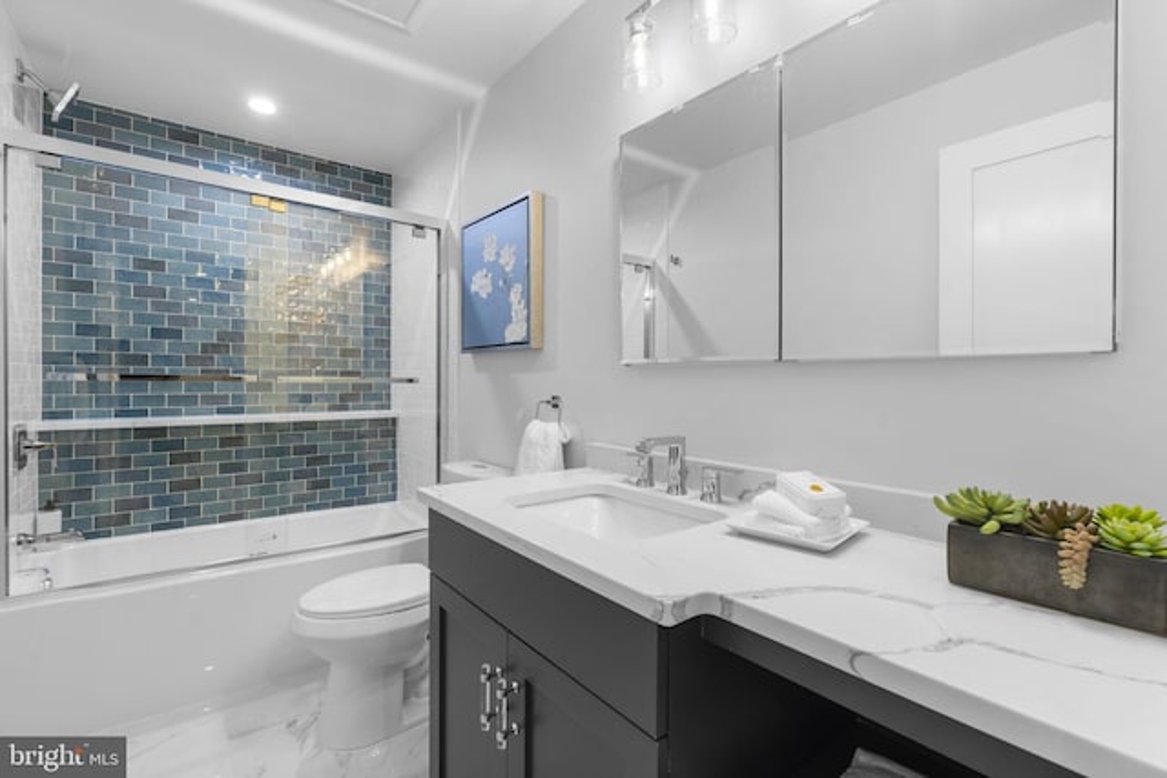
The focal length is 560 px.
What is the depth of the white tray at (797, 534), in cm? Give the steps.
Edge pixels: (727, 524), (865, 531)
Real span ≈ 24.2 cm
Span in the image = sqrt((865 - 727)^2 + (531 - 524)^2) = 138 px
Depth = focal length * real span / span in the image = 560 * 24.2 / 138 = 98.2 cm
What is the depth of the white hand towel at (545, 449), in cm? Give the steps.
Edge pixels: (540, 419), (540, 473)
Real span ≈ 18.3 cm
Span in the image = 473 - 419 = 54 px
Depth = focal length * real span / span in the image = 560 * 18.3 / 54 = 189.8 cm
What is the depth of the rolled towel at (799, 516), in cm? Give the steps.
Edge pixels: (751, 505), (847, 524)
Real span ≈ 17.1 cm
Span in the image = sqrt((847 - 751)^2 + (524 - 505)^2) = 98 px
Depth = focal length * real span / span in the image = 560 * 17.1 / 98 = 97.7 cm
